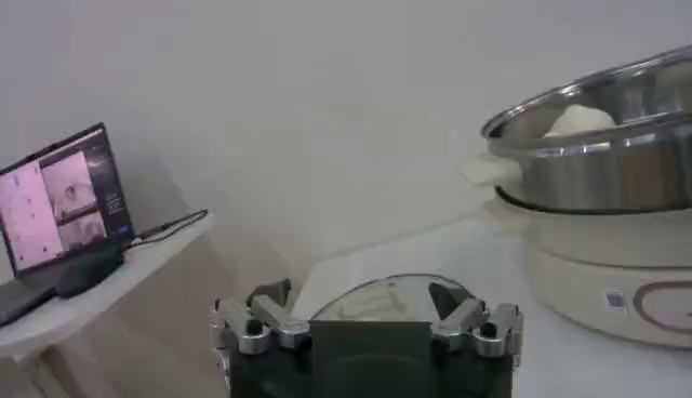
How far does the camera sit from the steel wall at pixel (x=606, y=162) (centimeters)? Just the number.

27.9

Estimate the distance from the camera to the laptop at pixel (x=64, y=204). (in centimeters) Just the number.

76.2

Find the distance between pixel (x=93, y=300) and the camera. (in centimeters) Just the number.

45.3

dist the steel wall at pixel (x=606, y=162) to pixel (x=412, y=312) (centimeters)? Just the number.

32.8

